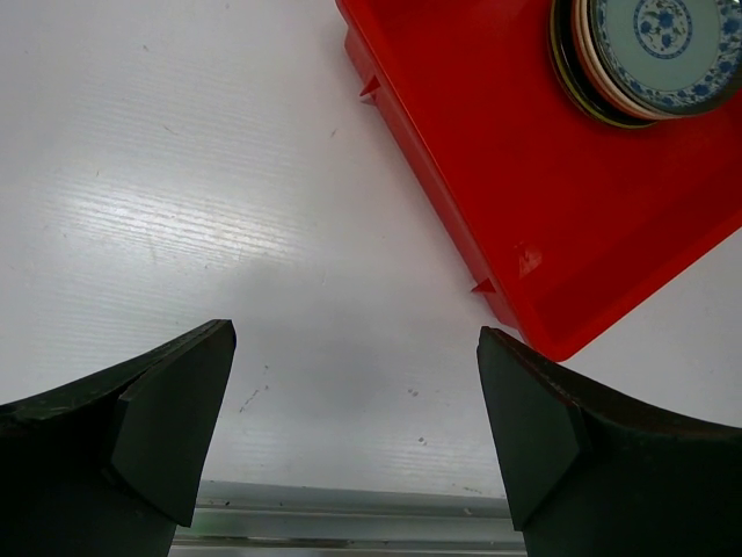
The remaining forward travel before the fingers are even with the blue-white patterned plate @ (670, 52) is twenty-nine centimetres.
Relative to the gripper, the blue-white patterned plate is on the right.
